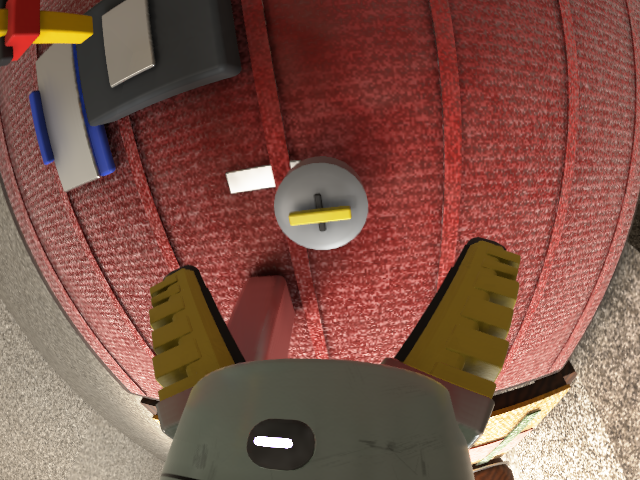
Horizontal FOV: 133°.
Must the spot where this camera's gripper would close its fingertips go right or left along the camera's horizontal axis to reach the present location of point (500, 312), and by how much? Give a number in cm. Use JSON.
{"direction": "right", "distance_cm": 4.6}

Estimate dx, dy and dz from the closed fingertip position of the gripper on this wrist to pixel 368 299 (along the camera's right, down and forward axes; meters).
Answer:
(0.060, 0.061, 0.242)

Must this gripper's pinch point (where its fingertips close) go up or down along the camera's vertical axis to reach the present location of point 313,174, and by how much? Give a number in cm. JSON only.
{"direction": "up", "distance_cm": 7.0}

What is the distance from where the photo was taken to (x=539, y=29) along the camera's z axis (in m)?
0.174

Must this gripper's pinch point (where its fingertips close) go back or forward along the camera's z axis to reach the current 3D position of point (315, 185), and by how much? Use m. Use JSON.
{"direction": "forward", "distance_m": 0.101}

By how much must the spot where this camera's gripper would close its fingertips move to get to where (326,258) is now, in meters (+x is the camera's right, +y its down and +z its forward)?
(0.004, 0.004, 0.214)

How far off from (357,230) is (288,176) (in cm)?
7.5

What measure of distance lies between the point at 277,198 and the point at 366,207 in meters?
0.075

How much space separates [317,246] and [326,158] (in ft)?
0.255

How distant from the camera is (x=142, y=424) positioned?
2.956m

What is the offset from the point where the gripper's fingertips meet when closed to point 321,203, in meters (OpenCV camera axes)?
(-0.003, -0.047, 0.102)

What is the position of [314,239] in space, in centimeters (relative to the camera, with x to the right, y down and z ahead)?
(-0.5, 0.0, 24.1)

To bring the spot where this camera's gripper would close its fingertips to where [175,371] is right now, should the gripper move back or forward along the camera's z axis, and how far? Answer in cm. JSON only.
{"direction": "back", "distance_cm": 5.4}

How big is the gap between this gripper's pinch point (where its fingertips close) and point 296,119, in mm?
196

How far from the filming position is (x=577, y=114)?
0.209 meters

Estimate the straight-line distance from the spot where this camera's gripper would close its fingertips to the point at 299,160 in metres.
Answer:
0.185

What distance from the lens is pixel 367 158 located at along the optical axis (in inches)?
10.65

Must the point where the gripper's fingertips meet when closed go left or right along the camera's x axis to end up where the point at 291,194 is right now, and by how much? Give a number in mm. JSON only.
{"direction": "left", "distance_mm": 27}

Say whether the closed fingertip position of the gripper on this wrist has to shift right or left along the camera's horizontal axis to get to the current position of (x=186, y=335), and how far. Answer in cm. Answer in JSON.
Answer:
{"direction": "left", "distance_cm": 4.5}

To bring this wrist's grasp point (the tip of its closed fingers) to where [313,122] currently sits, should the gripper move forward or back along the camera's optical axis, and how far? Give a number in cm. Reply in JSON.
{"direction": "forward", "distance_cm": 13.9}
